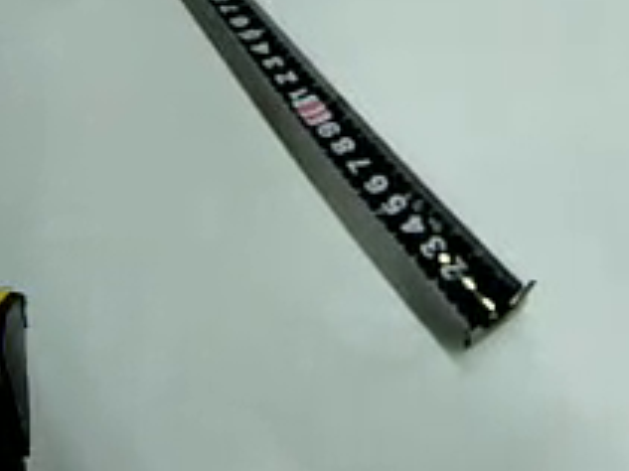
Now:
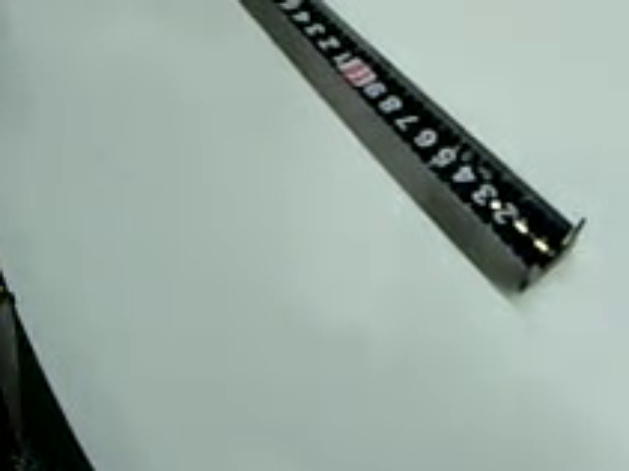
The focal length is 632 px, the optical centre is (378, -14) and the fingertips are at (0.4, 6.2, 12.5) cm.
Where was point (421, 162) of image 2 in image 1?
[370, 209]
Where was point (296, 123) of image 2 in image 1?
[248, 158]
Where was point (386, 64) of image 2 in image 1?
[342, 103]
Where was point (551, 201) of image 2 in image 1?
[500, 258]
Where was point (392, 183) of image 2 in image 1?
[340, 227]
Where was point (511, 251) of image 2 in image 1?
[455, 310]
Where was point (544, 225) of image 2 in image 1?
[492, 282]
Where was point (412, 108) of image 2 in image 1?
[365, 151]
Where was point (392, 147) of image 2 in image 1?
[341, 192]
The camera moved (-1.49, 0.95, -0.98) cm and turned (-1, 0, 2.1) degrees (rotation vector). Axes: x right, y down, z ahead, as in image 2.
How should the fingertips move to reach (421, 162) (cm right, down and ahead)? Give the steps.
Match in image 1: (370, 209)
Lens distortion: small
With the camera's turn undone = (370, 209) rotated by (1, 0, -2.1) degrees = (378, 197)
Shift in x = 378 - 421 = -43 px
Pixels from centre = 378 - 378 = 0 px
Depth = (focal length · move right - pixels from centre · move ahead) / shift = (632 · (-1.49) - 0 · (-0.98)) / (-43) = (-941.68 - 0) / (-43) = -941.68 / (-43) = 21.9 cm
Right of the camera ≈ 1.6 cm
Down from the camera ≈ 6.3 cm
Offset = (right, down, depth) - fingertips = (1.6, 6.3, 21.9) - (0.4, 6.2, 12.5) = (1.2, 0.1, 9.4) cm
Between the fingers? no
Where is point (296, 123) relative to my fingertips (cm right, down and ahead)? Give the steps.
Match in image 1: (248, 158)
Lens distortion: too large to triangulate
Estimated depth ≈ 23.8 cm
Right of the camera = (x - centre x) · depth / focal length = (296 - 378) · 23.8 / 632 = -3.1 cm
Down from the camera = (y - centre y) · depth / focal length = (123 - (-14)) · 23.8 / 632 = 5.2 cm
Offset = (right, down, depth) - fingertips = (-3.1, 5.2, 23.8) - (0.4, 6.2, 12.5) = (-3.5, -1.0, 11.3) cm
Between the fingers? no
